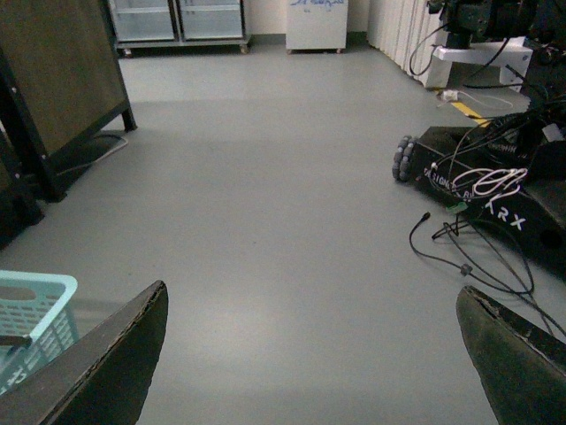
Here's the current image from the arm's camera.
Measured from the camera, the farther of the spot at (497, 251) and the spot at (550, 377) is the spot at (497, 251).
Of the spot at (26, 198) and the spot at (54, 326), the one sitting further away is the spot at (26, 198).
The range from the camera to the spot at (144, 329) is 8 cm.
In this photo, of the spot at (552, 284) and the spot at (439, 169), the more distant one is the spot at (439, 169).
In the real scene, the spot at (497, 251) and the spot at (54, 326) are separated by 94 cm, point to point.
